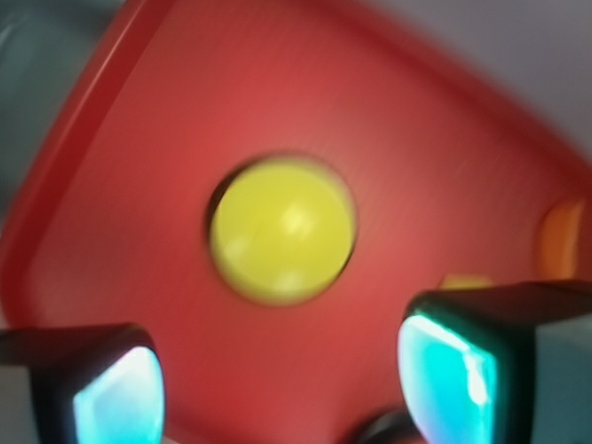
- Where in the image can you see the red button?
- not visible
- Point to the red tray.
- (x=115, y=213)
